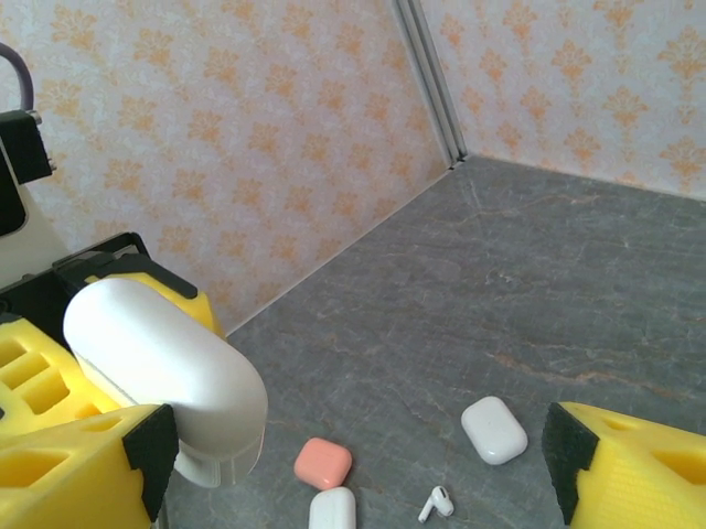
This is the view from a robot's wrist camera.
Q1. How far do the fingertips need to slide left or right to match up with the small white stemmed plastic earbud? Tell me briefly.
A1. 6.9 cm right, more or less.

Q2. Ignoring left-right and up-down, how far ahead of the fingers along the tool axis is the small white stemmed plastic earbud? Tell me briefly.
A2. About 16.7 cm along the axis.

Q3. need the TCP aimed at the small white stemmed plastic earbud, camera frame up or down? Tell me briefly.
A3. That's a move down.

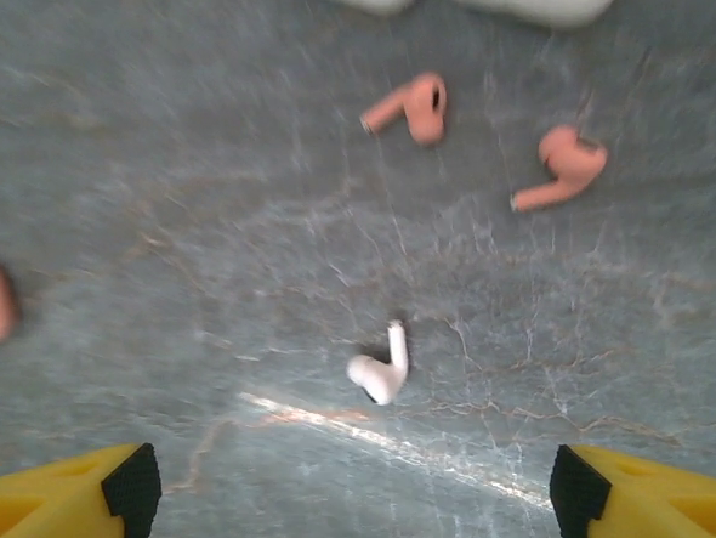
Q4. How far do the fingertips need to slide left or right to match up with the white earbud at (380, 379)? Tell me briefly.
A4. 1.1 cm right, more or less.

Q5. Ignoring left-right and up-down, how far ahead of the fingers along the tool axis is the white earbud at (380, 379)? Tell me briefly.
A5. About 8.1 cm along the axis.

